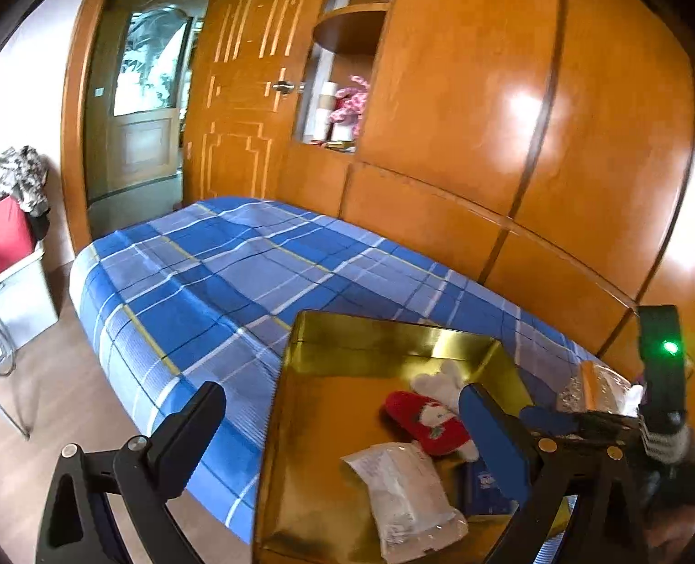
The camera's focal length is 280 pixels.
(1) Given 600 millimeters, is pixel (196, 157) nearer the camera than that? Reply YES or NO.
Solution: NO
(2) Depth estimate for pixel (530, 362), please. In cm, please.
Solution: 38.2
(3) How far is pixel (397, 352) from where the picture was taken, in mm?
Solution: 352
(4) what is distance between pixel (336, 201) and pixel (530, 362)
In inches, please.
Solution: 22.9
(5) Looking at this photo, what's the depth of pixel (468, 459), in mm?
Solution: 208
